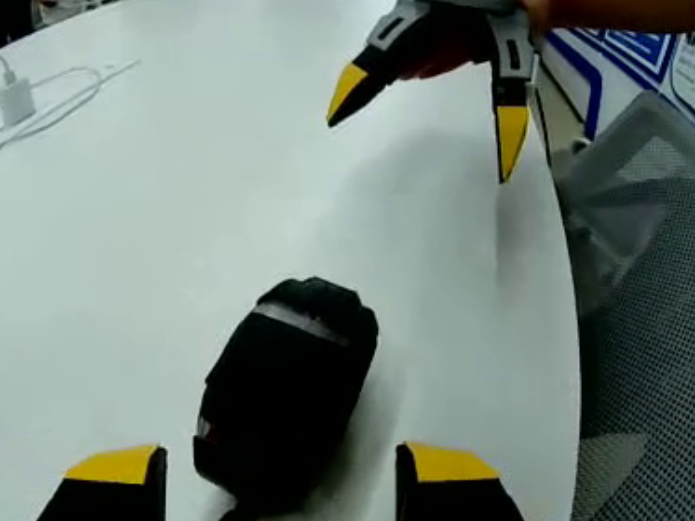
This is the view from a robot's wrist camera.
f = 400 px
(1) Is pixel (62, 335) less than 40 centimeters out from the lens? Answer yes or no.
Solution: Yes
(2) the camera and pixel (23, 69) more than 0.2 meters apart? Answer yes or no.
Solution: Yes
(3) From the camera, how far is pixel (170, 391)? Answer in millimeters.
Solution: 177
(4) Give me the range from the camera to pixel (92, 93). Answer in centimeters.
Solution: 39.7
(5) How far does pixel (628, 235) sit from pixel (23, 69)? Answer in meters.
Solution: 0.923
